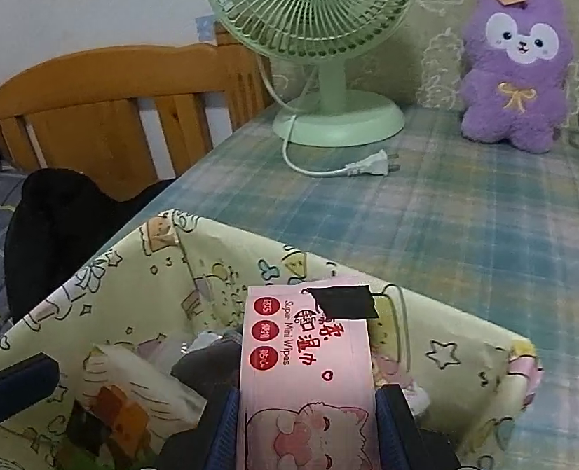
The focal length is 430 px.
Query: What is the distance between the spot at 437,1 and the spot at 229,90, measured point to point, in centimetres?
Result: 34.5 cm
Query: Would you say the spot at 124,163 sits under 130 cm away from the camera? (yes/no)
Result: Yes
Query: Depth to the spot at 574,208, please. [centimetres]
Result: 35.8 cm
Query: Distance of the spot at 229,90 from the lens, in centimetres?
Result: 66.5 cm
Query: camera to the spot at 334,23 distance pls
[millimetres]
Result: 388 mm
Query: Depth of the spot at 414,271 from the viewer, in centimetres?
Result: 31.2 cm
